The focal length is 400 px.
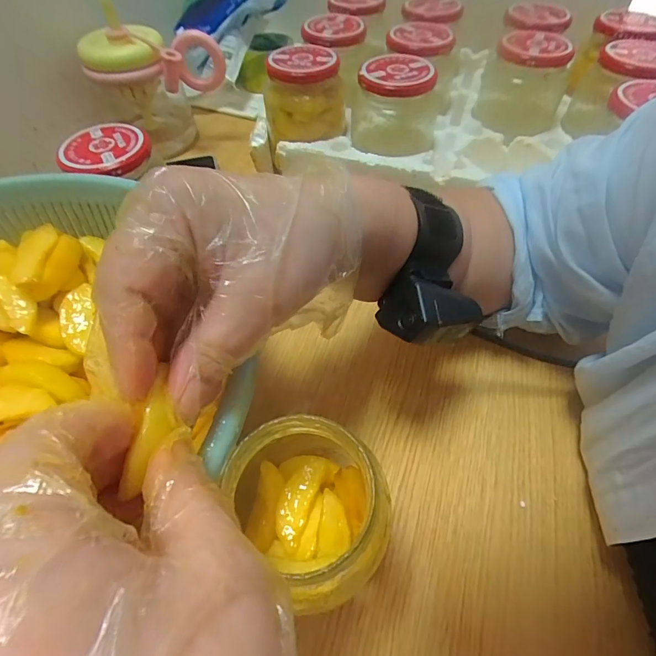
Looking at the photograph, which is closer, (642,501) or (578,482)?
(642,501)

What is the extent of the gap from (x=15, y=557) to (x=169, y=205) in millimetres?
107

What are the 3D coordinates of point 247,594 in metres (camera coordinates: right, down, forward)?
(-0.020, 0.065, 0.096)

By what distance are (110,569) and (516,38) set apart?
1.688 ft

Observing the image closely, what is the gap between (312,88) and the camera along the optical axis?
37.0 cm

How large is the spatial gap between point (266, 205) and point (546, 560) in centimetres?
27.0

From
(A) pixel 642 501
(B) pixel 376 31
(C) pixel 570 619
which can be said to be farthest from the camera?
(B) pixel 376 31

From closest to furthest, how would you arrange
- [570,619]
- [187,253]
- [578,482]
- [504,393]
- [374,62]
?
1. [187,253]
2. [570,619]
3. [578,482]
4. [504,393]
5. [374,62]

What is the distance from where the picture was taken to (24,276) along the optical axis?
0.820ft

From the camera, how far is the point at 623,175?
0.213 meters

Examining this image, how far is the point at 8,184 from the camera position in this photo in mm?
287

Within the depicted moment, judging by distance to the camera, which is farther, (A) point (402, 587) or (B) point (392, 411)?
(B) point (392, 411)

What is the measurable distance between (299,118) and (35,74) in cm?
35.2

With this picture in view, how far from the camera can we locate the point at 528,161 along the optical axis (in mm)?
421

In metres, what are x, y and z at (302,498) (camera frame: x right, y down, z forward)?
(-0.015, 0.097, 0.225)

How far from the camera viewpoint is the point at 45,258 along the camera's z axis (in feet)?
0.842

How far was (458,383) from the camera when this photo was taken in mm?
322

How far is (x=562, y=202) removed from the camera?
0.798 feet

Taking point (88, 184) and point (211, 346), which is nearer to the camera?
point (211, 346)

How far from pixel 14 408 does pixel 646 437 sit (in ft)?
1.131

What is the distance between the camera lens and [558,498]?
0.886 feet

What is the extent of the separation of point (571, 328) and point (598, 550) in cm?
14.9

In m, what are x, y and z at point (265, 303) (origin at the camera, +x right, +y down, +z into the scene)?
(-0.024, -0.009, 0.153)
